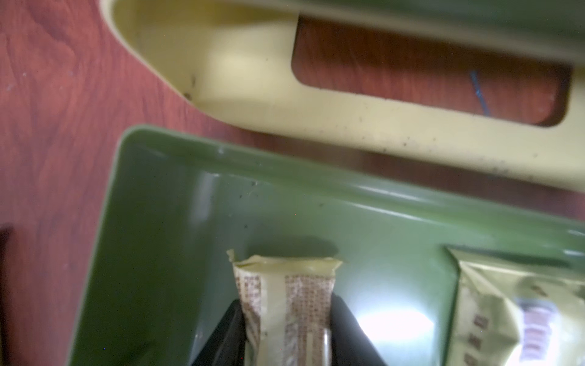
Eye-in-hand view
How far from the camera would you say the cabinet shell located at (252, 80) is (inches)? The camera is separated from the cabinet shell located at (252, 80) by 3.9 inches.
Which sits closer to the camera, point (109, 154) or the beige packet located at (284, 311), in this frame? Between point (109, 154) and the beige packet located at (284, 311), the one closer to the camera is the beige packet located at (284, 311).
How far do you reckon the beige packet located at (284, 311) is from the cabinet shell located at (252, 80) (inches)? The distance from the beige packet located at (284, 311) to the cabinet shell located at (252, 80) is 3.8 inches.
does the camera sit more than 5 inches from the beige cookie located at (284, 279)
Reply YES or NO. NO
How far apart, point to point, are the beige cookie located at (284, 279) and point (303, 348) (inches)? Point (303, 348) lies at a distance from the beige cookie located at (284, 279) of about 1.0 inches.
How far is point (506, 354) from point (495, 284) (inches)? Point (506, 354) and point (495, 284) sit about 0.9 inches from each other.
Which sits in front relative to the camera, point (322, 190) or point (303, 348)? Between point (322, 190) and point (303, 348), the lens is nearest to point (303, 348).
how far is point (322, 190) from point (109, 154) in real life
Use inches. A string stretched from point (109, 154) to point (322, 190) would measure 4.5 inches.
